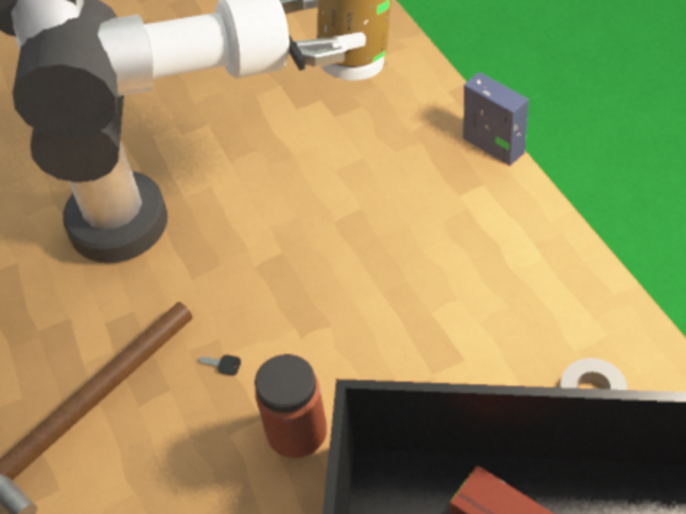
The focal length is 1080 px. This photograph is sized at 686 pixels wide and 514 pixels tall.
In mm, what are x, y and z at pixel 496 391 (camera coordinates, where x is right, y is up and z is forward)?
(133, -118, 953)

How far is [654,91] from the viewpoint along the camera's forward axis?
2.54 meters

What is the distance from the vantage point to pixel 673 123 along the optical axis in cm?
247.5

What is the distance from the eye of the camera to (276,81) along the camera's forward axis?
1.39 m

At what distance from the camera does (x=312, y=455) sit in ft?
3.48

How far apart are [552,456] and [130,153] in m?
0.64

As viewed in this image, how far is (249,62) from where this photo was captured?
988mm

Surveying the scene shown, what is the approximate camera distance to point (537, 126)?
250.4 centimetres

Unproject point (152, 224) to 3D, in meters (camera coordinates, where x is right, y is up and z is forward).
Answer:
(-0.217, 0.037, 1.217)

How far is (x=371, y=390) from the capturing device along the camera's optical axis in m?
0.97

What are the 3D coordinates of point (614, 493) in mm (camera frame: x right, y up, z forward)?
(249, -217, 1013)

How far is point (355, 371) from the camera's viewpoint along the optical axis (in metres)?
1.12

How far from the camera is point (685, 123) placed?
2.47 m
